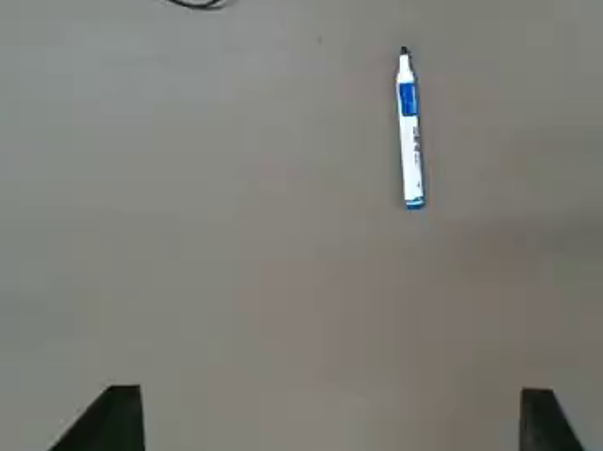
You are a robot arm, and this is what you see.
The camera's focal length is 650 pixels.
The lateral move that lines the hand up with the marker is 3.2 centimeters right.
To point straight at the marker, the robot's hand shifts in its camera picture up.
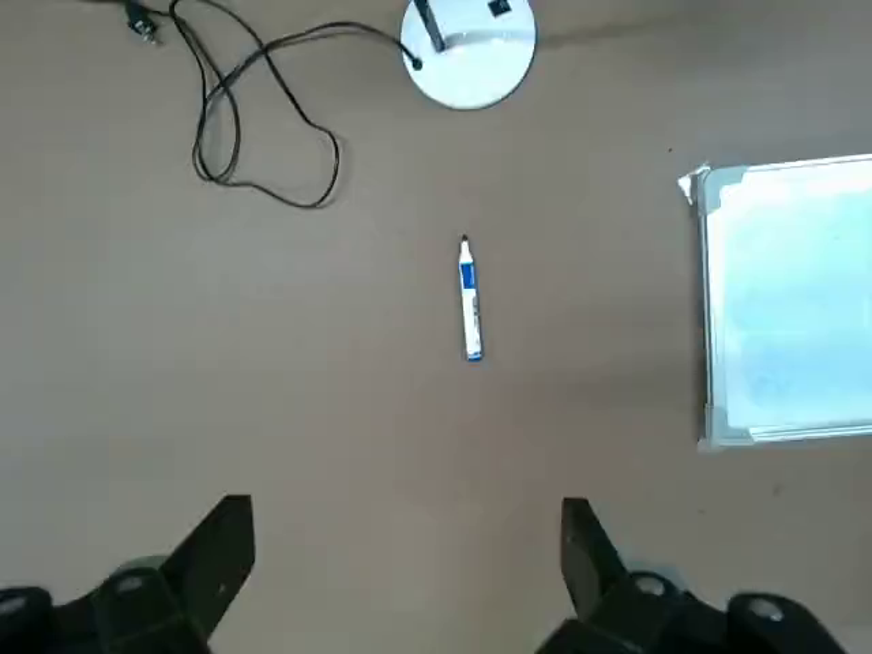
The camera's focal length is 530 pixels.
The lateral move that lines the hand up with the marker is 3.3 centimeters right.
To point straight at the marker, the robot's hand shifts in its camera picture up.
